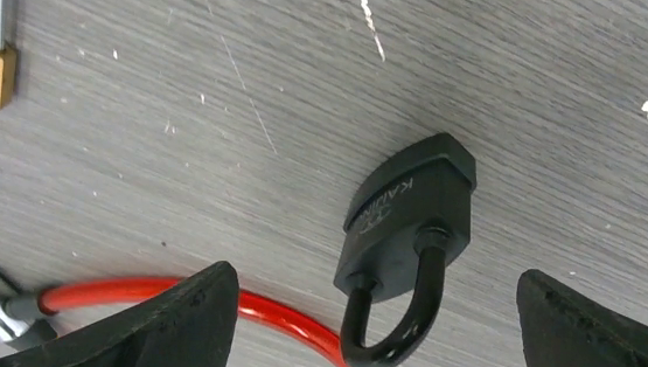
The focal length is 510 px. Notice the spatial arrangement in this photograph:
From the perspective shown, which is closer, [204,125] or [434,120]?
[434,120]

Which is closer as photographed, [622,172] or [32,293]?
[622,172]

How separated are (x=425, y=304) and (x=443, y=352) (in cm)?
14.8

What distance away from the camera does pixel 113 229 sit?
265 mm

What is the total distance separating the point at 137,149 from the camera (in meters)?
0.228

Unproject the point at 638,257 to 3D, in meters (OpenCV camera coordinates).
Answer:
(0.135, 0.032, 0.201)

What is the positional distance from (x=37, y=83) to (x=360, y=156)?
0.437ft

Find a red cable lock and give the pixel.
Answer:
(288, 319)

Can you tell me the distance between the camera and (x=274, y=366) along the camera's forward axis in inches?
12.25

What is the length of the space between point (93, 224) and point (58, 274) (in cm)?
5.6

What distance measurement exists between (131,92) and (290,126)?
0.065m

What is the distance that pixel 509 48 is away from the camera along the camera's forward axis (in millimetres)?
165

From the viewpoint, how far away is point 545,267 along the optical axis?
8.50 inches

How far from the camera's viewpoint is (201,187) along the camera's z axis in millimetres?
234

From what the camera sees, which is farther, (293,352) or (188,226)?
(293,352)

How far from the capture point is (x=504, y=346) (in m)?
0.254

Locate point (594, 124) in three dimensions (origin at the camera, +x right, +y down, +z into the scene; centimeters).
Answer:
(9.7, -2.1, 17.2)

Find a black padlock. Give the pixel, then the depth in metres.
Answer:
(408,208), 0.165 metres

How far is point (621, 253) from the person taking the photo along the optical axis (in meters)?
0.202
